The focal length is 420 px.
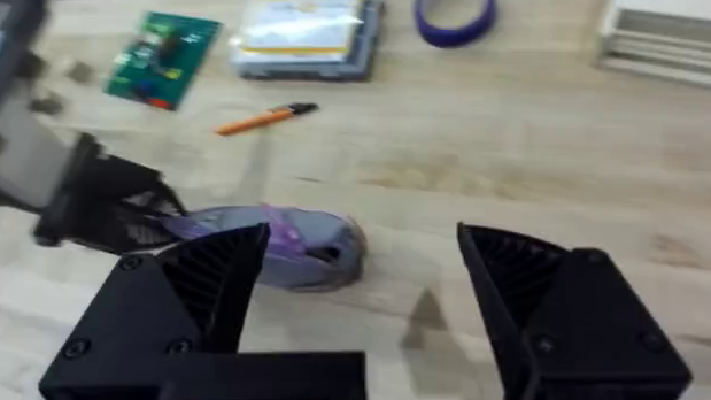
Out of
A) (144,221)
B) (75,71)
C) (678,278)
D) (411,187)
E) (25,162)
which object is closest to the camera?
(25,162)

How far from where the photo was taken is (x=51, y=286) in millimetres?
577

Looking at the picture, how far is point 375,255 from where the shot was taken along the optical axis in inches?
17.80

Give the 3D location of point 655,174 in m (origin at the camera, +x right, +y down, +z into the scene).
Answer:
(0.285, -0.025, 0.394)

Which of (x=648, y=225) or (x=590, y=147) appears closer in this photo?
(x=648, y=225)

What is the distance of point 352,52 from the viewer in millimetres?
511

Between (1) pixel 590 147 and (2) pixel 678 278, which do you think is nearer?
(2) pixel 678 278

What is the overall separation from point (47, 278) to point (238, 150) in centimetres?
32.3

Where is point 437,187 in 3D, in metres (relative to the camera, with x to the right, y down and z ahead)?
(0.089, -0.013, 0.456)

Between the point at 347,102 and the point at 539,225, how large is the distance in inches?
10.59

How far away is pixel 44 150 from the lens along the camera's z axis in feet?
1.12

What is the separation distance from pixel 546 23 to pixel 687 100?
0.551 feet

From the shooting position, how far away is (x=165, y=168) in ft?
1.92

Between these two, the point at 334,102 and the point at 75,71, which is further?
the point at 75,71

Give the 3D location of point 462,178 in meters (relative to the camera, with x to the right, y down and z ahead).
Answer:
(0.115, -0.023, 0.451)

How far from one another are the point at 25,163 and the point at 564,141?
484 mm

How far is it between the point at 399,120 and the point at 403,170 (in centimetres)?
6.6

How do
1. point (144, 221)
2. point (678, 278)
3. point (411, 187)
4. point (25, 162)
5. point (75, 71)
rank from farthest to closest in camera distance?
1. point (75, 71)
2. point (411, 187)
3. point (144, 221)
4. point (678, 278)
5. point (25, 162)

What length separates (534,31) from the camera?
0.48 m

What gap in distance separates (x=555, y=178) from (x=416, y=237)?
15.2 cm

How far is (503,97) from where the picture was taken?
468mm

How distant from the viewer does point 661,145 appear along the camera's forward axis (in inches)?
15.81

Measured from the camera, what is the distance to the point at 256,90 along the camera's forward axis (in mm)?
582
